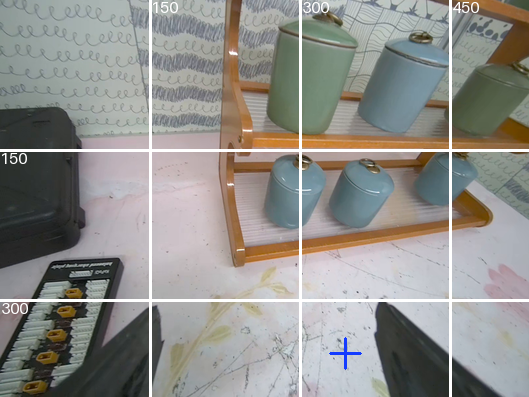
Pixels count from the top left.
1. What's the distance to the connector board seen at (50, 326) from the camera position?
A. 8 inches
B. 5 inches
A. 8 inches
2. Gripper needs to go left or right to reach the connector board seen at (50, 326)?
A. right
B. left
B. left
